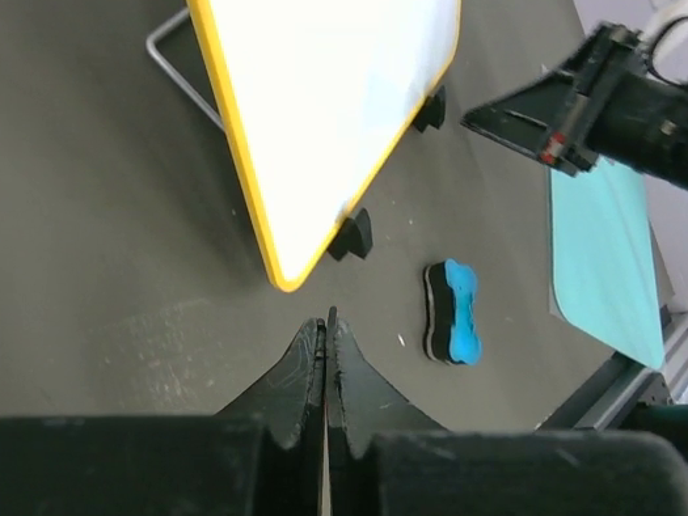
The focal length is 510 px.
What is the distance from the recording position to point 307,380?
98mm

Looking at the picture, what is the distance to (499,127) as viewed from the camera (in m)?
0.409

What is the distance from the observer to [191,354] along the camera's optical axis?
0.812ft

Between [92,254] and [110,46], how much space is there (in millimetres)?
111

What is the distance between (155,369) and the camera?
0.234 m

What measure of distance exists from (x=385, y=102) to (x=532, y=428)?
0.286m

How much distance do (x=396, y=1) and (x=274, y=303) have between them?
196 mm

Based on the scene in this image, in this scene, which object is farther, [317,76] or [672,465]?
[317,76]

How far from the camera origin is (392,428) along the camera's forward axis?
0.076 metres

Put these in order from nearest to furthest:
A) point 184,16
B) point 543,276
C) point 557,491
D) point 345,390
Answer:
point 557,491, point 345,390, point 184,16, point 543,276

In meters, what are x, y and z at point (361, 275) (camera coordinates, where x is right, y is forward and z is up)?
(0.011, 0.335, -0.012)

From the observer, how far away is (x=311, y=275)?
30.8cm

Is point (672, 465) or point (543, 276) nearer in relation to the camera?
point (672, 465)

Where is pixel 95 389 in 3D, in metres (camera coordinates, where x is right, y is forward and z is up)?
(-0.108, 0.215, -0.057)

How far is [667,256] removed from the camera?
754 millimetres

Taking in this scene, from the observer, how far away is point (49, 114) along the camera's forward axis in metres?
0.229

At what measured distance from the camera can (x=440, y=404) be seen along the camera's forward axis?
0.357m

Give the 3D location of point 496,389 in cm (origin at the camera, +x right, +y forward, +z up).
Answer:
(11.8, 40.3, -10.3)

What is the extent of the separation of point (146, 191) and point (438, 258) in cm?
22.5

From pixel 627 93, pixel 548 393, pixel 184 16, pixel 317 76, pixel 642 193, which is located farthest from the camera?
pixel 642 193

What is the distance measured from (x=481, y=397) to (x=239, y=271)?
8.60 inches

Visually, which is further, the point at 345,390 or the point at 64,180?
the point at 64,180
